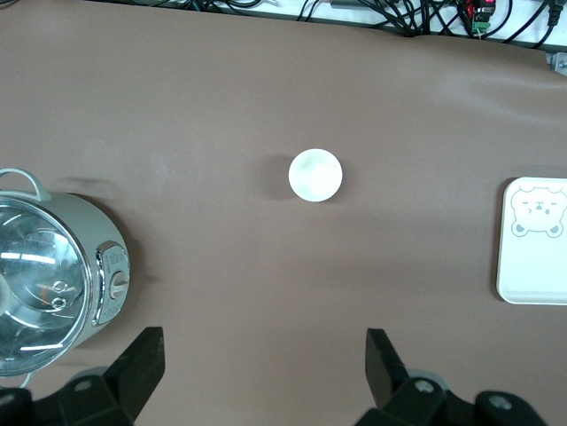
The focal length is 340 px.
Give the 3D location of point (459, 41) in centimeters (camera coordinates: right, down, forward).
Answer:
(29.4, -29.8, 57.8)

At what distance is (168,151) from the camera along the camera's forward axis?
0.575 meters

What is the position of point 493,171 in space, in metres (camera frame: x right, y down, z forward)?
(0.359, -0.078, 0.592)

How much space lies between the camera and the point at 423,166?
0.589 m

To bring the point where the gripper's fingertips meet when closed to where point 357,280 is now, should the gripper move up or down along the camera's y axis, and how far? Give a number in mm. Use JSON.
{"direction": "down", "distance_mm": 49}

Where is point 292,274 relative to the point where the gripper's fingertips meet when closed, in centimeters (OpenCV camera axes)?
(2.1, 3.7, 42.8)

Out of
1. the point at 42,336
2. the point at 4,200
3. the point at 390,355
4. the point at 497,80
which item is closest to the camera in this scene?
the point at 390,355

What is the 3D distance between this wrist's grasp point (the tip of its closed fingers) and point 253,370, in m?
0.484

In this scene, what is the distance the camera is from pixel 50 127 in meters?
0.567

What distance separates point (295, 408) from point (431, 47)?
66.8 cm

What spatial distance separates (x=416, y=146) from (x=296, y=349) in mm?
407

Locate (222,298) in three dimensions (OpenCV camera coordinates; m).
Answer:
(-0.109, 0.141, 0.592)

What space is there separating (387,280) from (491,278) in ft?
0.610

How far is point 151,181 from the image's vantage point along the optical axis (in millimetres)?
577

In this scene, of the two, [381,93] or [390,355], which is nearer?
[390,355]

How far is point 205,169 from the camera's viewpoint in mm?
579

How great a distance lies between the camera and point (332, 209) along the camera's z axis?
589 mm

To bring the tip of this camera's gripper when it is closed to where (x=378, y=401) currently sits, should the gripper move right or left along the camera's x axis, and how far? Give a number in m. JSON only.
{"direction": "right", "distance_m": 0.044}

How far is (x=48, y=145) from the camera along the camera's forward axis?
1.865 ft

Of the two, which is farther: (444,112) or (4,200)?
(444,112)

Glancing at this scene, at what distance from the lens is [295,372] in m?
0.602

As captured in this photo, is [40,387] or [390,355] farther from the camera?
[40,387]

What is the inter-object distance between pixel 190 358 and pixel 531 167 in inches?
26.76

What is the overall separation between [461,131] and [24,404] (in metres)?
0.648

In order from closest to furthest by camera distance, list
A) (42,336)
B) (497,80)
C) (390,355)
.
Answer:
1. (390,355)
2. (42,336)
3. (497,80)

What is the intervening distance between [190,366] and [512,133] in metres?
0.690

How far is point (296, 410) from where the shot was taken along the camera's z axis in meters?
0.605
